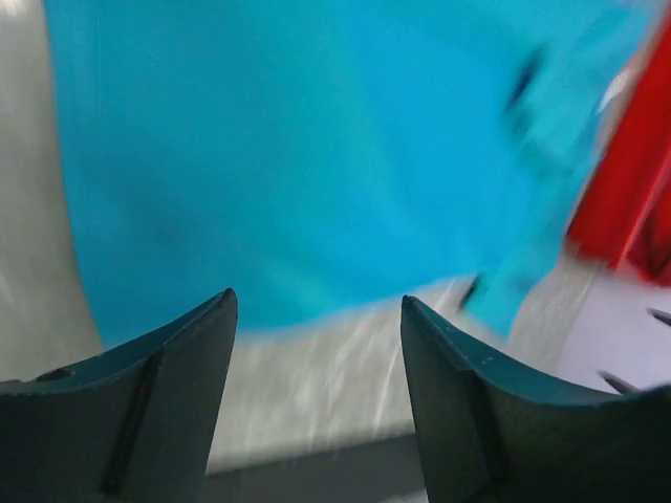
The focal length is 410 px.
### Quick one: depth of the surface at (x=352, y=113)?
263 millimetres

### How far away from the viewer does the surface at (x=232, y=147) sit?
223 millimetres

### Estimate the distance from the camera to the surface at (x=526, y=394).
63 millimetres

### Between the surface at (x=492, y=474) and the surface at (x=59, y=247), what's the distance?
204 millimetres

### Could you estimate how far the surface at (x=492, y=474) is from the camera?
65 millimetres

### Estimate depth: the surface at (x=501, y=389).
67 millimetres

### Between the surface at (x=232, y=147) and the surface at (x=526, y=394), what's the distance?
198 millimetres

